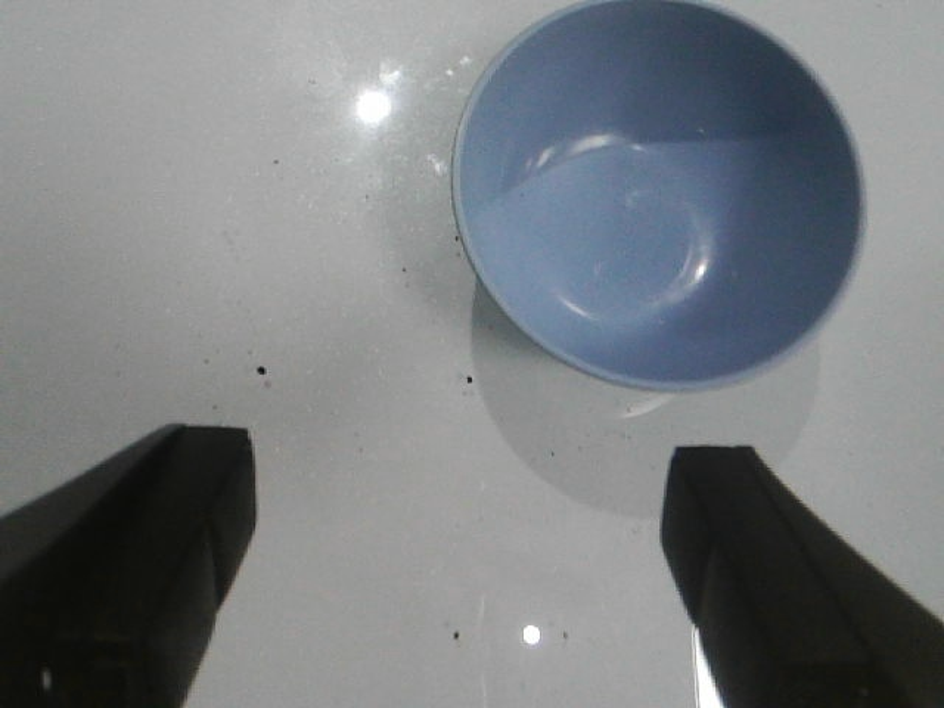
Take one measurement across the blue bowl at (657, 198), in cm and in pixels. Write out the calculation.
Real span ~ 13.2 cm
Edge pixels: (453, 194), (859, 194)
Span in the image = 859 - 453 = 406 px
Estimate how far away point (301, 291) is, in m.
0.281
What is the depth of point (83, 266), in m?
0.281
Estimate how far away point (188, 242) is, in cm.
28.4
